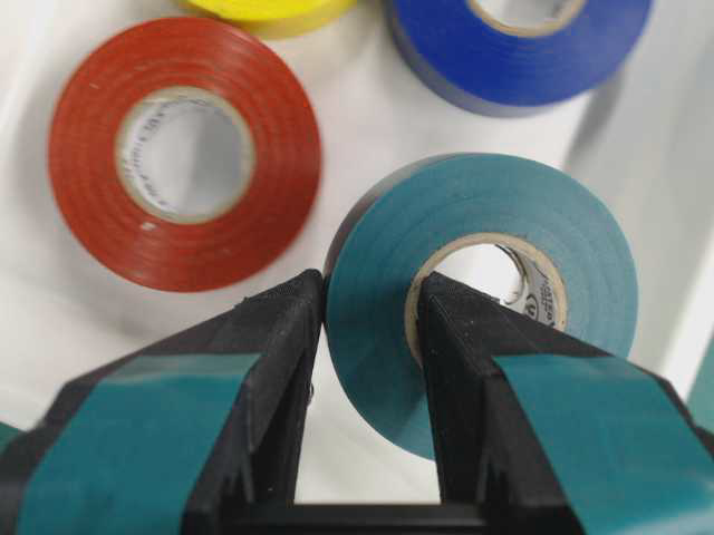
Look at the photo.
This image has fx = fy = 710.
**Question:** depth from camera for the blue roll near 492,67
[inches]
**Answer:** 7.6 inches

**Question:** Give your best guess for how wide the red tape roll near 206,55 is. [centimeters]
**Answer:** 7.0 centimeters

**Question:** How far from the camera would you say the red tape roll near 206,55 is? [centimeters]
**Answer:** 18.6 centimeters

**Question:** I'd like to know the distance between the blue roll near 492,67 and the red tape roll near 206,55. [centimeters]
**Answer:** 7.6 centimeters

